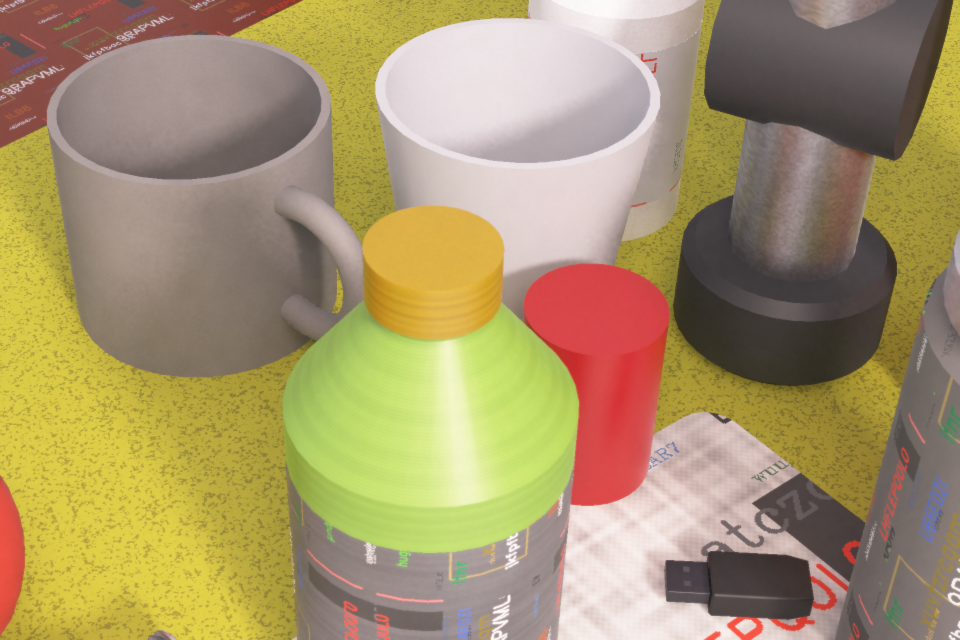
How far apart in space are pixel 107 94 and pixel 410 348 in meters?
0.240

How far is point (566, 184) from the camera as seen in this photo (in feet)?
1.512

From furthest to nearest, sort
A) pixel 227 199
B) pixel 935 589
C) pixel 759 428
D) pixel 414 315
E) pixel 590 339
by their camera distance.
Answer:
pixel 759 428, pixel 227 199, pixel 590 339, pixel 935 589, pixel 414 315

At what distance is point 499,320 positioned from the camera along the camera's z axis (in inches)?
13.70

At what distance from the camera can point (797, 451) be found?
505 mm

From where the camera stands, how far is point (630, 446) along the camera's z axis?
469 millimetres

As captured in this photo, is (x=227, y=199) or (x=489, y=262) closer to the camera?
(x=489, y=262)

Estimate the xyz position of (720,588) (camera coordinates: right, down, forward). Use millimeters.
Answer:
(67, 75, 444)

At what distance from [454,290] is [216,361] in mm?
209

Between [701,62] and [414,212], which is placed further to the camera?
[701,62]

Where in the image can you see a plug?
(743, 585)

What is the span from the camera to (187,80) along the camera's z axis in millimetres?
549

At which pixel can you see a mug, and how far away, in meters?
(201,239), 0.488 meters

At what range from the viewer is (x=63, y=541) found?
46.6cm

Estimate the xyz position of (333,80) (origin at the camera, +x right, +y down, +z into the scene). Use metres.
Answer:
(-0.061, -0.100, 0.667)

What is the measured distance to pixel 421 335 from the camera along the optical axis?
33.5cm

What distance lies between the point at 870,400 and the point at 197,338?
219 millimetres

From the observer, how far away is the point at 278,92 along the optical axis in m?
0.545

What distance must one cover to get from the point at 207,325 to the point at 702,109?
0.816 ft
